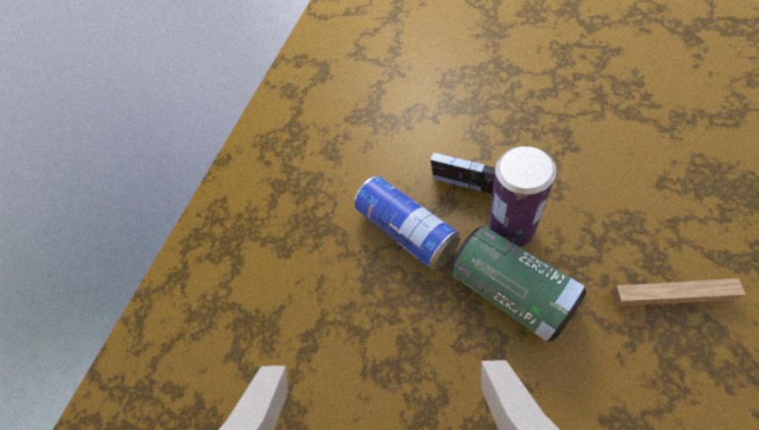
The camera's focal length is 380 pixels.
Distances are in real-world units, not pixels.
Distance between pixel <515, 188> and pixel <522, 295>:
11 centimeters
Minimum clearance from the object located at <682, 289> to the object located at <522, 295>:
4 centimeters
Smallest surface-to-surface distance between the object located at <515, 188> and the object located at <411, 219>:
4 centimeters
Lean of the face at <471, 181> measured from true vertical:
0 deg
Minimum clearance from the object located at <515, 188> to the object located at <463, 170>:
2 centimeters
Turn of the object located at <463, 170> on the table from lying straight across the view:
24 deg
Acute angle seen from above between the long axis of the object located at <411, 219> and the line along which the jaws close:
45 deg
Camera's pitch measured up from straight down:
30 deg
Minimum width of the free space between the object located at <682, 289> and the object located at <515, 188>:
10 centimeters
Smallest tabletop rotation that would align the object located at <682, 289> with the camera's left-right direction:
0 deg
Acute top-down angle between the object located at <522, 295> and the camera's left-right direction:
41 deg
